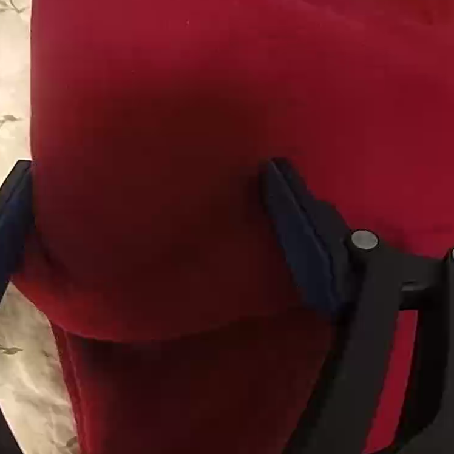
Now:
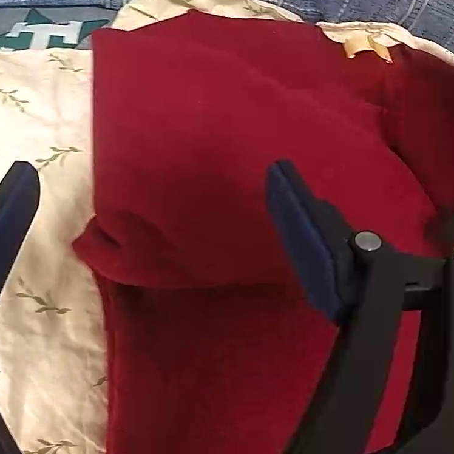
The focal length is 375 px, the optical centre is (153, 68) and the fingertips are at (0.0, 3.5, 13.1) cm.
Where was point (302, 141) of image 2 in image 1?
[324, 72]
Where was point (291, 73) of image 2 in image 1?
out of view
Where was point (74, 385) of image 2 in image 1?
[39, 446]
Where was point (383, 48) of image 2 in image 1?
out of view
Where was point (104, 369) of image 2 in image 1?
[73, 427]
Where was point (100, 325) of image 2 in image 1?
[60, 373]
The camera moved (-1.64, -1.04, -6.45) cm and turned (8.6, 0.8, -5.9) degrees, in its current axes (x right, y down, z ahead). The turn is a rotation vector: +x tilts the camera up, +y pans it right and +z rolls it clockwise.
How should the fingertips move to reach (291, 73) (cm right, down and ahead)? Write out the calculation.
In image 1: out of view, so can't triangulate
Depth ≈ 24.1 cm
Right of the camera ≈ 9.3 cm
Down from the camera ≈ 0.4 cm
From the fingertips = (right, down, depth) − fingertips = (9.3, 0.4, 24.1) − (0.0, 3.5, 13.1) = (9.3, -3.1, 11.0) cm
Between the fingers? no
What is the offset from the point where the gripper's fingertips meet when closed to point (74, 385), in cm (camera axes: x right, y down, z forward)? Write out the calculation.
In image 1: (39, 446)
Lens distortion: too large to triangulate
Depth ≈ 11.3 cm
Right of the camera ≈ -3.3 cm
Down from the camera ≈ 13.4 cm
From the fingertips = (right, down, depth) − fingertips = (-3.3, 13.4, 11.3) − (0.0, 3.5, 13.1) = (-3.3, 9.9, -1.8) cm
Between the fingers? no
